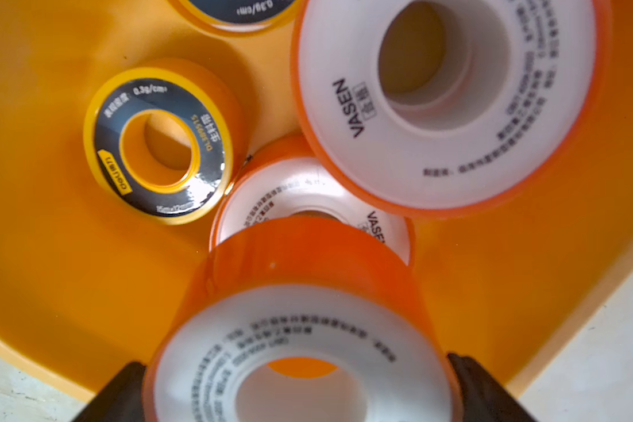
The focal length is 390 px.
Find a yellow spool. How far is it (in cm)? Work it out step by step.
Location: (168, 100)
Endpoints: (99, 90), (231, 180)
Span in pixels = sqrt((231 - 99)**2 + (180 - 90)**2) = 160 px
Actual span ~ 5.3 cm
Depth = focal length * actual span / span in pixels = 390 * 5.3 / 160 = 12.9 cm
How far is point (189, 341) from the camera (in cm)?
7.8
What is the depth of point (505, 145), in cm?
9.7
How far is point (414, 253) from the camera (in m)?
0.14
